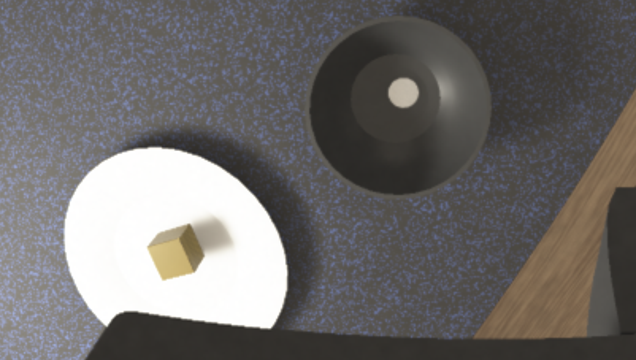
Prompt: Is the gap between the camera and the bowl at <386, 130> smaller than 91 cm? Yes or no?
Response: yes

Prompt: How far off is the bowl at <386, 130> from the plate at <160, 203>? In centimetres, please.
Response: 17.8 cm

Prompt: From where this photo was taken, how far away is the cube at <175, 252>? In centimetres, please.
Response: 40.9 cm

Prompt: Is the coin at <403, 92> more distant from the camera than 20 cm? Yes or no?
Response: yes

Prompt: Length of the straight line joining the coin at <403, 92> and the cube at <175, 252>? In centimetres, please.
Response: 19.8 cm

Prompt: camera to the plate at <160, 203> distance pls
In centimetres, please.
Response: 42.9 cm

